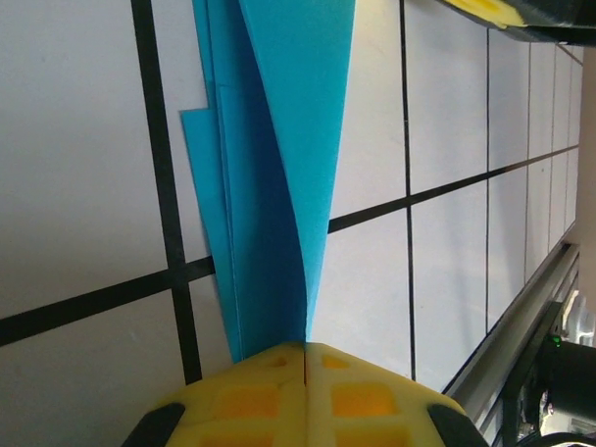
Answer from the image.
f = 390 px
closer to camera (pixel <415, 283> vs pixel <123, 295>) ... Pixel <123, 295>
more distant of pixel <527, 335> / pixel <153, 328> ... Pixel <527, 335>
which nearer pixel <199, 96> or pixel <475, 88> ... Pixel <199, 96>
